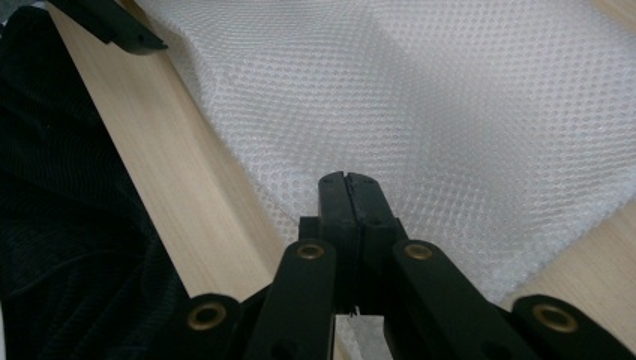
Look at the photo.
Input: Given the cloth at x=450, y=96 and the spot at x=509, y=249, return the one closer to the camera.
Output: The spot at x=509, y=249 is in front.
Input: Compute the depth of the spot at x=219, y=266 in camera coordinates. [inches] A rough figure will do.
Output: Estimated at 7 inches.
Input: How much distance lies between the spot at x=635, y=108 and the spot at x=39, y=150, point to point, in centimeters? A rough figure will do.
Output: approx 33 centimeters
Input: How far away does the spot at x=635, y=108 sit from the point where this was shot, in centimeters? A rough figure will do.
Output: Around 15 centimeters.
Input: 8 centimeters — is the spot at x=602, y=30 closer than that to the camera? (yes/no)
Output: No.
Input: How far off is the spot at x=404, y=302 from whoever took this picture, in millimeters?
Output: It's roughly 67 millimeters from the lens.
